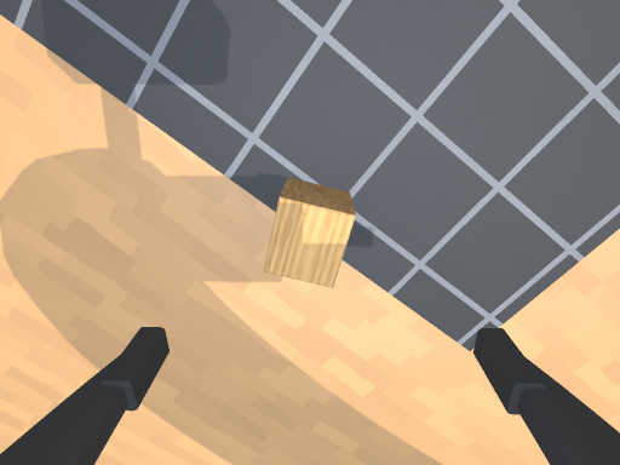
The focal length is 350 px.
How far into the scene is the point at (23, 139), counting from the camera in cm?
Along the camera's viewing axis, the point at (23, 139) is 18.4 cm out.

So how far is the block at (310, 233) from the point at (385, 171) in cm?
The vector from the block at (310, 233) to the point at (385, 171) has a length of 5.7 cm.

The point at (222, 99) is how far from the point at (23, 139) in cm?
The point at (23, 139) and the point at (222, 99) sit about 10.9 cm from each other.

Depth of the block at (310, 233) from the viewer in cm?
The distance from the camera to the block at (310, 233) is 15.5 cm.

